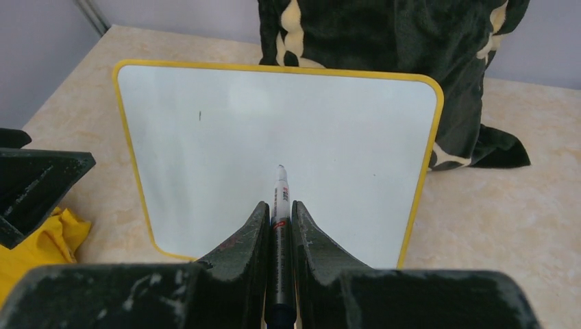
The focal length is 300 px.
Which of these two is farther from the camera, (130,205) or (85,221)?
(130,205)

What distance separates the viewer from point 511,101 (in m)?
0.562

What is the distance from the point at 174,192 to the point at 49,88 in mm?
567

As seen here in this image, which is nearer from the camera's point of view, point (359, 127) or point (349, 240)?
point (359, 127)

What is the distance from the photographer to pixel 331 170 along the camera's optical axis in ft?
1.061

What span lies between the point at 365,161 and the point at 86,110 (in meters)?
0.610

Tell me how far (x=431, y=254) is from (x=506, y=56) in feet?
1.367

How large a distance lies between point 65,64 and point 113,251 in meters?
0.533

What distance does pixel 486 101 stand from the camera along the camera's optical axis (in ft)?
1.856

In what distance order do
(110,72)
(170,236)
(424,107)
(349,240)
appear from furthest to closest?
(110,72) > (170,236) > (349,240) > (424,107)

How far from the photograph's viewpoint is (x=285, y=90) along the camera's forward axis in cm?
29.5

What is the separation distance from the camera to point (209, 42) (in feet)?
2.313

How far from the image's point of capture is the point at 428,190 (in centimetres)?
48.3

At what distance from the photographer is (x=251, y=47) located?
0.686 m

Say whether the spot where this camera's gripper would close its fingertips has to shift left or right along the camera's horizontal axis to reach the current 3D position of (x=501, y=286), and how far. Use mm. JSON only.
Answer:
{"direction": "right", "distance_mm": 28}

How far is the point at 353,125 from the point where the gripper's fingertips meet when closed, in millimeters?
173

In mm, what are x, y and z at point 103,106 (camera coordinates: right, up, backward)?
(-398, 128, -625)

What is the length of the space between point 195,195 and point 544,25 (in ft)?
2.064

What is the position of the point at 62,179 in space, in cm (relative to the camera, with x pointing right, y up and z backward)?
(-17.6, -1.0, -22.6)

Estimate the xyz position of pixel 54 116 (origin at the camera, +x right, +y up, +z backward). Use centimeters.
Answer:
(-50.1, 10.5, -62.0)

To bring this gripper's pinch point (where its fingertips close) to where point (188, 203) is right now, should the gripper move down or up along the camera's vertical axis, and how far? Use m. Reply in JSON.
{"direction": "down", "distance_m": 0.027}

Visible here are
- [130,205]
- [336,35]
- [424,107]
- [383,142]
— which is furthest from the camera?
[130,205]

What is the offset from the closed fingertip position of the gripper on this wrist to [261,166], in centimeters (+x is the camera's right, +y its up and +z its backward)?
(-3.0, 2.1, -19.1)

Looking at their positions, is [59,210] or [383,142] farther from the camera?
[59,210]

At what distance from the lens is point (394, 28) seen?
300 millimetres

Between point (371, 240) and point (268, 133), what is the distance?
0.575ft

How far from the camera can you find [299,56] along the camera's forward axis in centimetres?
38.2
